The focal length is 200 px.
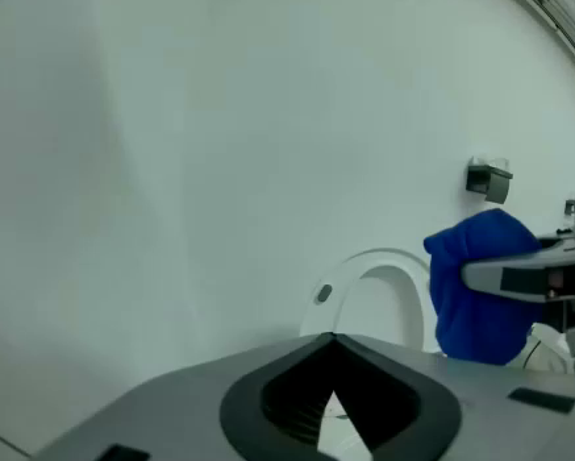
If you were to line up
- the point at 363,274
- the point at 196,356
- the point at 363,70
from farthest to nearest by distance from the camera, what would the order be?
1. the point at 196,356
2. the point at 363,70
3. the point at 363,274

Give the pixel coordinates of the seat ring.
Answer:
[371,291]

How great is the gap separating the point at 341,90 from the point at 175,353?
0.999m

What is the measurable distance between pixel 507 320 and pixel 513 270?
47 mm

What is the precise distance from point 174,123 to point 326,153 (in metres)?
0.497

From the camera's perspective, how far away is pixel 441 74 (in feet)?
1.668

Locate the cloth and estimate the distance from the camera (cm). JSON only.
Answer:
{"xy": [479, 327], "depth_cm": 10.4}

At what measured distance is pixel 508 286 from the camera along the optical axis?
0.085 metres

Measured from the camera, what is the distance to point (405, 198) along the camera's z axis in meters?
0.612

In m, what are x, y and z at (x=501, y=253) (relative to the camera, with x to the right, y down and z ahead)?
(0.173, 0.018, 0.104)

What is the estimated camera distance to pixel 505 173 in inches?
17.94

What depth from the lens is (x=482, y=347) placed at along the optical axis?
0.099 meters

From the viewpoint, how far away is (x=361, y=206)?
2.053ft

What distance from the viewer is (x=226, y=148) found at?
24.07 inches

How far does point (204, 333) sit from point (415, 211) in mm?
934

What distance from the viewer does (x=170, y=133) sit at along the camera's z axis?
1.862 ft

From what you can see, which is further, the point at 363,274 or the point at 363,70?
the point at 363,70

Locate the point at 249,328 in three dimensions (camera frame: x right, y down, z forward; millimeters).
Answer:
(-155, 370, 720)

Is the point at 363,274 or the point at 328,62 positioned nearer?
the point at 363,274
